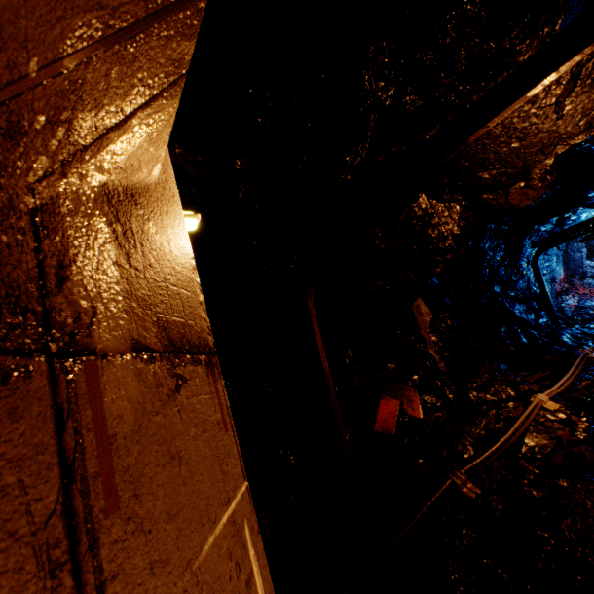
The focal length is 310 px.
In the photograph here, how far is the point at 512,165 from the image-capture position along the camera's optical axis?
219 inches

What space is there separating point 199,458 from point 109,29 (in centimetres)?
98

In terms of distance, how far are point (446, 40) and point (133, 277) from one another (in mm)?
3385

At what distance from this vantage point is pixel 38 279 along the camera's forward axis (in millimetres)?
529

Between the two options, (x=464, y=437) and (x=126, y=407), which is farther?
(x=464, y=437)

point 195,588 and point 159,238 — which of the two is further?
point 159,238

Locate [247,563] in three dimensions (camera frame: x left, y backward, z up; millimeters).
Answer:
(158, -1005, -854)

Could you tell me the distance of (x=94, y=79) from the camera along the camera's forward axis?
552mm

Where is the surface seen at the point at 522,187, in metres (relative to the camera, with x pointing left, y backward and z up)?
(-4.78, -6.58, 2.32)

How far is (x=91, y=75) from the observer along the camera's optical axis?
537 mm

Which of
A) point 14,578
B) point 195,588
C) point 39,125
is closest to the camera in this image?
point 14,578

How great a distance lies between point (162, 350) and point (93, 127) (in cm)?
55

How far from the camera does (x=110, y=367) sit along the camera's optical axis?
0.64 m

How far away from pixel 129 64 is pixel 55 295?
47 cm

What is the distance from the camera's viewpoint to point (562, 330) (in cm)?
945

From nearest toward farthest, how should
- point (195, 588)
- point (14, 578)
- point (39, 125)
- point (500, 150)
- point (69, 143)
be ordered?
point (14, 578), point (39, 125), point (69, 143), point (195, 588), point (500, 150)

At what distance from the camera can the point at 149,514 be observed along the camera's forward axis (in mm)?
623

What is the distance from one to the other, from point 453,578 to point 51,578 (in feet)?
11.0

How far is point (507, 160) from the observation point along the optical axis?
5.47 meters

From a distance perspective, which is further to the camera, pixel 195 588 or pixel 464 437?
pixel 464 437

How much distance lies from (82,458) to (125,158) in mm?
752

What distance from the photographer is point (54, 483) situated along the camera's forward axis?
1.47 ft

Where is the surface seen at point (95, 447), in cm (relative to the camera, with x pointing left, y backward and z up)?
(35, -54, -26)
